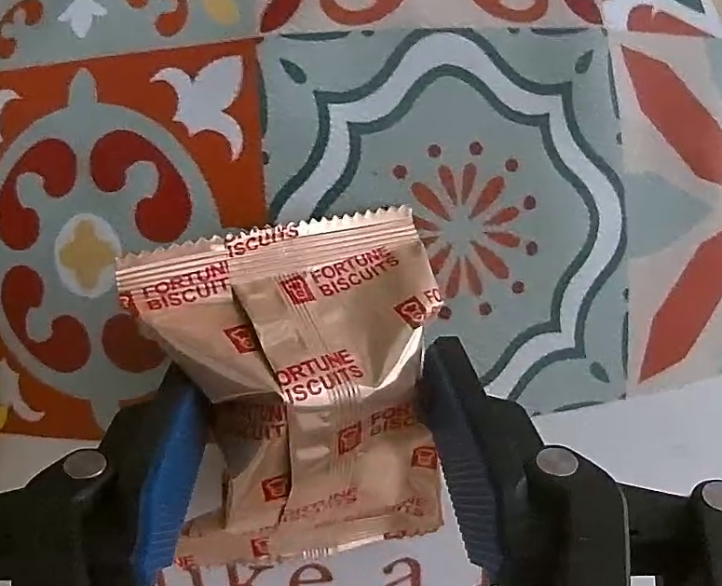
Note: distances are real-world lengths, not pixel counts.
Straight-line distance, the point at 130,61 to the point at 367,246: three inches.
Straight-line distance, the point at 599,38 to the point at 63,258: six inches.
Straight-line distance, the point at 99,425 to the point at 153,550: three inches.
Of the two, the point at 153,550 and the point at 599,38, the one nearest the camera is the point at 153,550.
The point at 367,246 appears at a camera distance of five inches.
From where the picture was taken, the point at 270,120 is about five inches away.
Seen from the camera, the point at 99,425 lies at a depth of five inches.
